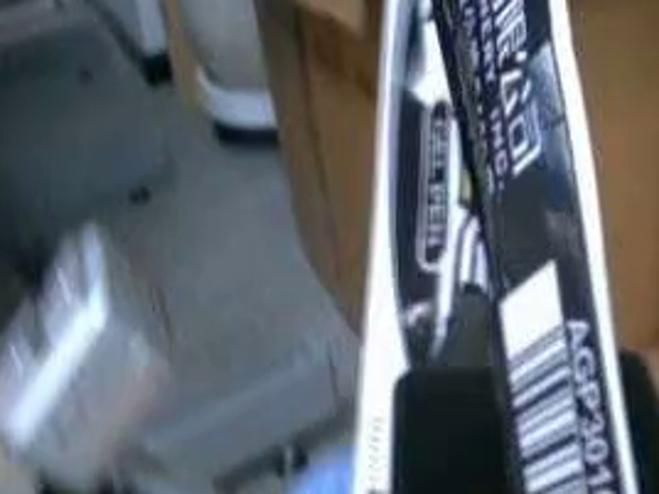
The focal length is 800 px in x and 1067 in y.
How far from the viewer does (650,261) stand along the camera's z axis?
914 millimetres

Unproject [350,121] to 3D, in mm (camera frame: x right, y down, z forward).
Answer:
(27, -105, 910)

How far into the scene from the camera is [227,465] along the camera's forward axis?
0.88m

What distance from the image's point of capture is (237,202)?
4.767 feet

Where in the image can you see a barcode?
(529,399)

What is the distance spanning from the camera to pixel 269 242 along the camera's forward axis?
133.0cm

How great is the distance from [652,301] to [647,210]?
0.327ft

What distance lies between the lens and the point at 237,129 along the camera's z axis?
66.93 inches

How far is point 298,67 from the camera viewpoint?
40.81 inches

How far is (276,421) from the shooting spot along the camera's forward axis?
0.89 metres

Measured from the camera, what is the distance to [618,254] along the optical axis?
88.5 cm

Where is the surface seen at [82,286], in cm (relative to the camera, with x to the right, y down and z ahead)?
(-8.9, 1.1, 30.1)
